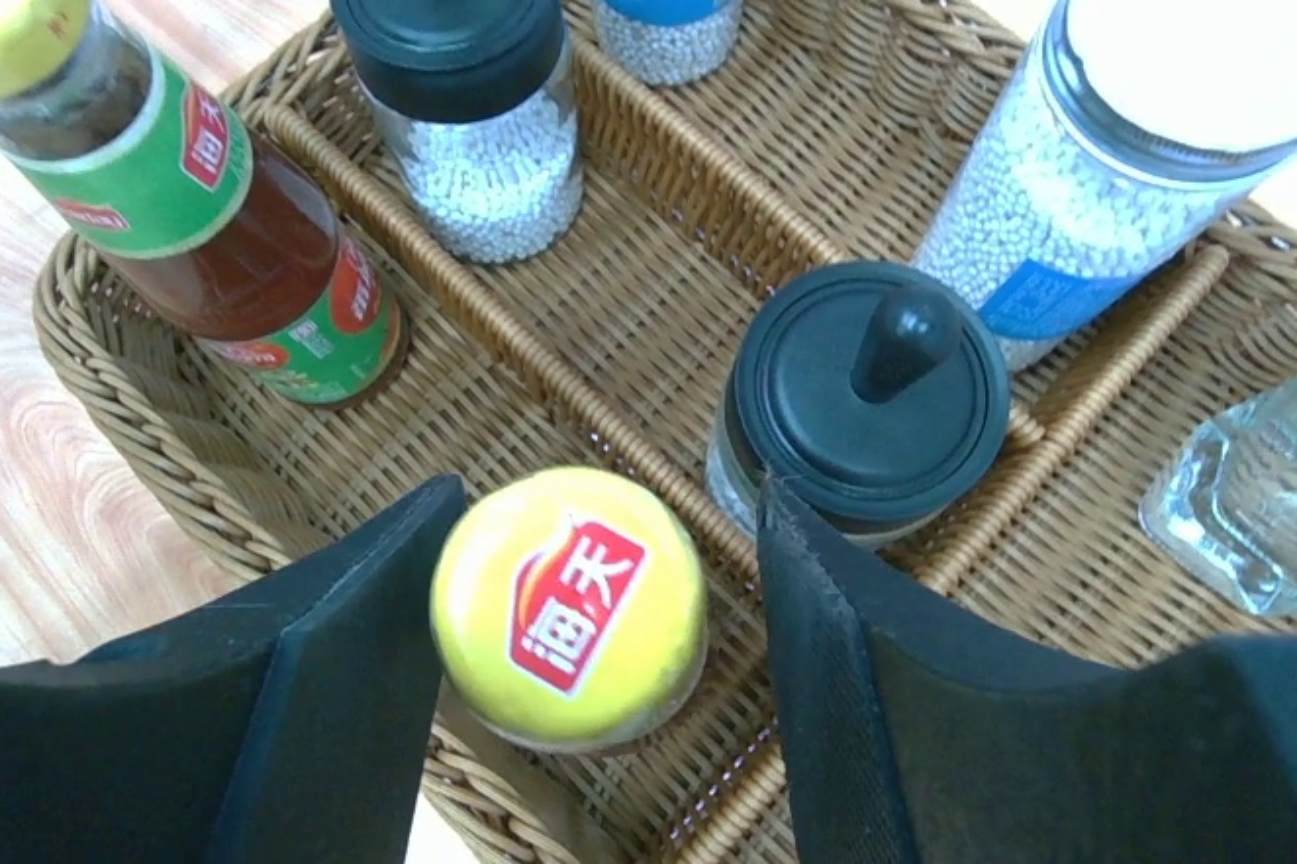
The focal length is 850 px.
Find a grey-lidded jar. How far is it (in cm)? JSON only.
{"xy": [861, 414], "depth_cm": 18.5}
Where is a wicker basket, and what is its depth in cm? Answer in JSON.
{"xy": [537, 379], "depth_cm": 25.6}
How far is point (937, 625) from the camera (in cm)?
8.3
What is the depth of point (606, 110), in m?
0.300
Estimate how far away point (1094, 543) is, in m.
0.286
